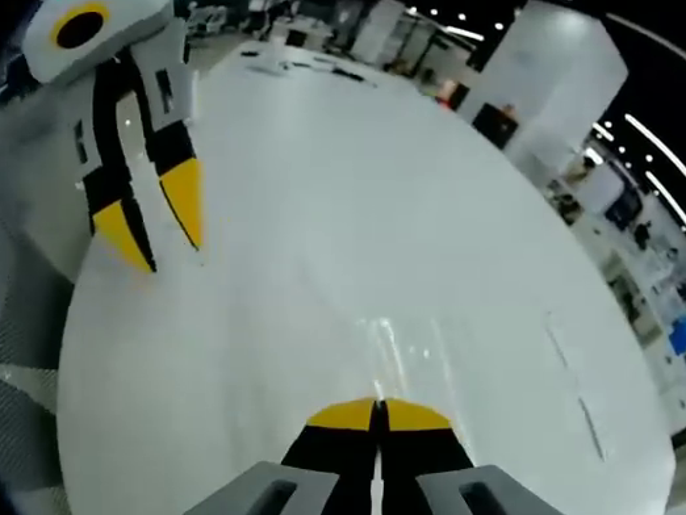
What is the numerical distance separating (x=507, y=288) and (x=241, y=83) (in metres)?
0.58

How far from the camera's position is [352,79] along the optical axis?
0.66 metres

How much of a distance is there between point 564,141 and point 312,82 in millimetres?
1895

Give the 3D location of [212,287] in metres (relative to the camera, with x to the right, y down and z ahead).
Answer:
(-0.104, 0.023, 0.202)

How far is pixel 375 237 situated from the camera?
0.30 m

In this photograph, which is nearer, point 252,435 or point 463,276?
point 252,435

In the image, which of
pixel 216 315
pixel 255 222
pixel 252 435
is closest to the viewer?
pixel 252 435

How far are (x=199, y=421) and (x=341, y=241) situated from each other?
20.6 centimetres

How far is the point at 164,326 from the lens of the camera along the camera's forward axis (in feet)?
0.56

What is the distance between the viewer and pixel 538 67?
3.682 feet

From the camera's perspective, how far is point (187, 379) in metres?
0.15

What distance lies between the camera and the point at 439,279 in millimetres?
290

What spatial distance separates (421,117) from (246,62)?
0.47 metres

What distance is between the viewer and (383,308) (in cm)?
24.4

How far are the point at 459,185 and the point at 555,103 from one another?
160.6cm

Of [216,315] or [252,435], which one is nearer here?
[252,435]

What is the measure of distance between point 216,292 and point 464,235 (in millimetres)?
317

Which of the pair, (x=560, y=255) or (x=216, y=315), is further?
(x=560, y=255)

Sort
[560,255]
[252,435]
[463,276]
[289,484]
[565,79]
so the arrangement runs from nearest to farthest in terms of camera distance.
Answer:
1. [289,484]
2. [252,435]
3. [463,276]
4. [560,255]
5. [565,79]

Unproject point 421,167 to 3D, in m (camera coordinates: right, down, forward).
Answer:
(0.130, -0.153, 0.439)

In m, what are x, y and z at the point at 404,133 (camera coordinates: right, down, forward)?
(0.119, -0.252, 0.510)

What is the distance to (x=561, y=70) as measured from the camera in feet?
3.26

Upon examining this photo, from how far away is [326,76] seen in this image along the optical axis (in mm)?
597
